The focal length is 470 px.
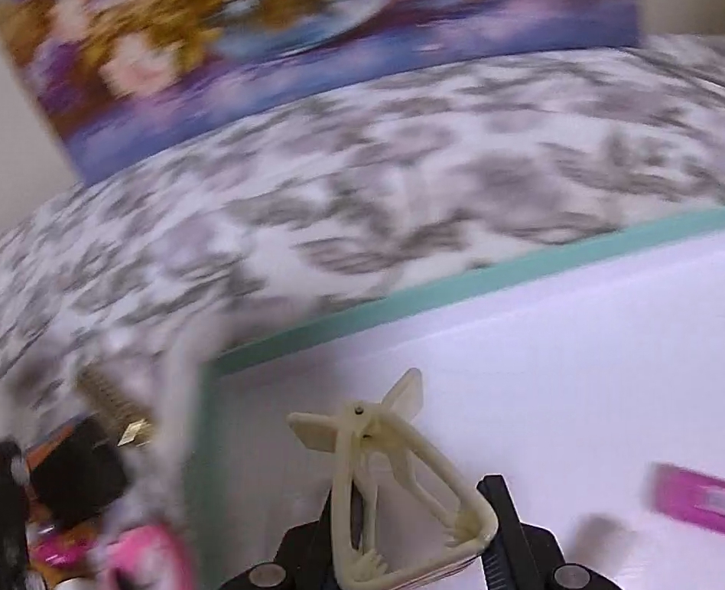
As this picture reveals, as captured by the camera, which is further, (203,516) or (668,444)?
(203,516)

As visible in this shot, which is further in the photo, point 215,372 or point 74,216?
point 74,216

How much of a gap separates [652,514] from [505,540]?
9.4 centimetres

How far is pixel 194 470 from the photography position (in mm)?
173

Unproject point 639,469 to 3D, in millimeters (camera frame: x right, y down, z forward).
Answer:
(101, 61, 141)

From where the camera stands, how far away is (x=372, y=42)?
350 millimetres

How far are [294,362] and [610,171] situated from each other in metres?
0.197

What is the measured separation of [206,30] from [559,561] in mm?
434

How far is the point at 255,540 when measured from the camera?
0.569 ft

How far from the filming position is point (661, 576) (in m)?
0.115

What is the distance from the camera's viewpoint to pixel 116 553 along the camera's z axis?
0.178 meters

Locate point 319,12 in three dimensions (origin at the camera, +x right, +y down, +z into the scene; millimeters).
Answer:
(-41, -232, 335)

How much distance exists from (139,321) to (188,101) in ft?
0.758

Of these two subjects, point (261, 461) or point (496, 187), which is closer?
point (261, 461)

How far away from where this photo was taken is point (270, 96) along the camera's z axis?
39.2cm

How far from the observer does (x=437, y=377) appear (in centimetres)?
19.1

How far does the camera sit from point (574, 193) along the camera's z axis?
23.0 centimetres
